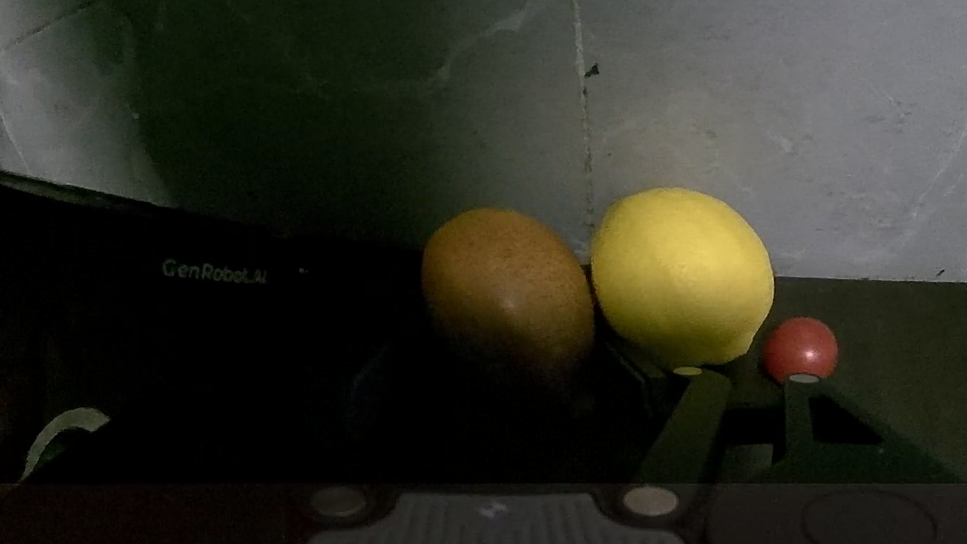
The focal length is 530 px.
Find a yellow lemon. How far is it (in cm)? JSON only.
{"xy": [680, 280], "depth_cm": 14.5}
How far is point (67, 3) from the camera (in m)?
0.170
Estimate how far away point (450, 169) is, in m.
0.197
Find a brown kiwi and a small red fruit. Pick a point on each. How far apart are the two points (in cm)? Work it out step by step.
Brown kiwi: pixel (507, 286), depth ~ 15.3 cm
Small red fruit: pixel (799, 348), depth ~ 14.9 cm
Difference across the image ~ 9.9 cm
Depth difference = 15.3 - 14.9 = 0.4 cm
Straight-line distance = sqrt(difference across the image**2 + depth difference**2) = sqrt(9.9**2 + 0.4**2) = 9.9 cm
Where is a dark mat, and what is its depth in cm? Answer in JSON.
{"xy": [935, 366], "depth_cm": 14.6}
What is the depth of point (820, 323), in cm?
15.2
